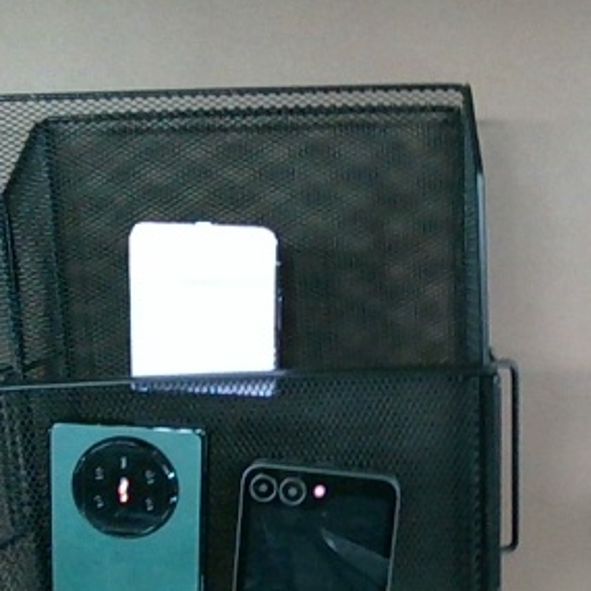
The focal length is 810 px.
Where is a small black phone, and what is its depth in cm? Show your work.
Position in the image: (316, 542)
Edge pixels: (236, 544), (393, 561)
Span in the image = sqrt((393 - 236)**2 + (561 - 544)**2) = 158 px
Actual span ~ 7.2 cm
Distance = focal length * actual span / span in the image = 810 * 7.2 / 158 = 36.9 cm
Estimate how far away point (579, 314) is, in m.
0.490
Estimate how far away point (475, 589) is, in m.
0.399
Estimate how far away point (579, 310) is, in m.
0.490
